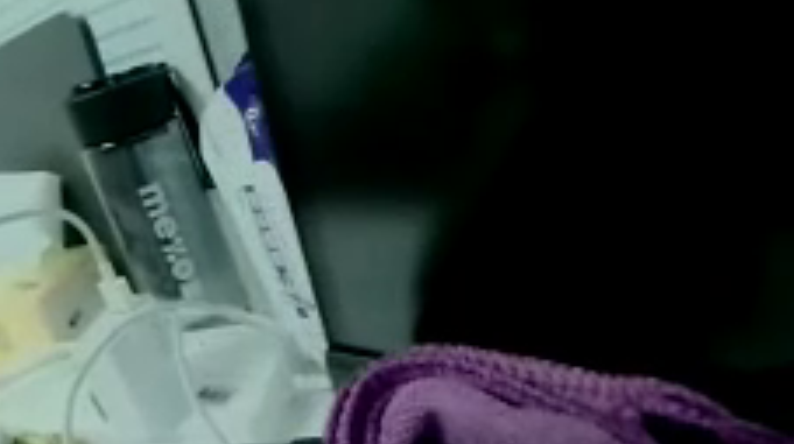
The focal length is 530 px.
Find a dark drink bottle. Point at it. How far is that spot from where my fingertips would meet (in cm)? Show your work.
Where the fingertips would meet: pixel (335, 413), depth ≈ 10.7 cm
Dark drink bottle: pixel (155, 190), depth ≈ 31.8 cm
Ahead = object depth - fingertip depth = 31.8 - 10.7 = 21.1 cm
Right of the fingertips ≈ -12.6 cm
Down from the fingertips ≈ -3.7 cm
Total distance = sqrt(ahead^2 + right^2 + down^2) = sqrt(21.1^2 + (-12.6)^2 + (-3.7)^2) = 24.9 cm
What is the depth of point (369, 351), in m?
0.122
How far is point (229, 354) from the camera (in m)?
0.293
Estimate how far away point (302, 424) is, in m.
0.269
